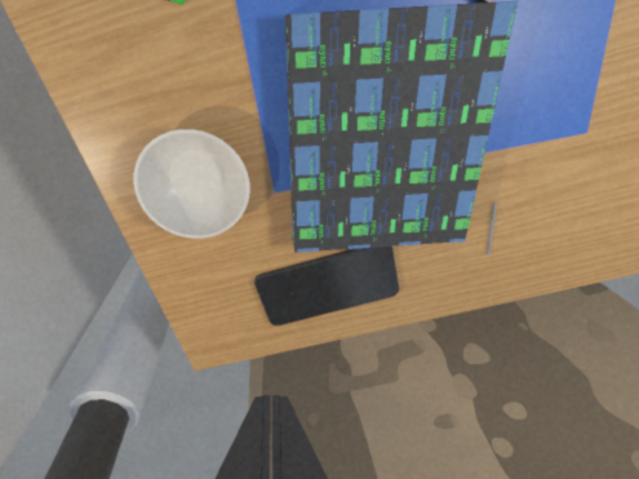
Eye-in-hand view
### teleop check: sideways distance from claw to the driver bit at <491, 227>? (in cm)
23.5 to the right

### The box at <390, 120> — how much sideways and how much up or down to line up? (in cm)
10.0 to the right, 4.4 up

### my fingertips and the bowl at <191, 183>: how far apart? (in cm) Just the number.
27.4

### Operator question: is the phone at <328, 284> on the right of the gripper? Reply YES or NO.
YES

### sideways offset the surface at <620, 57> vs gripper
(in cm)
30.6 to the right

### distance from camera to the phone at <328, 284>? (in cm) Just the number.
41.6

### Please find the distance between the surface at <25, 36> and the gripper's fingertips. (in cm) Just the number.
34.6

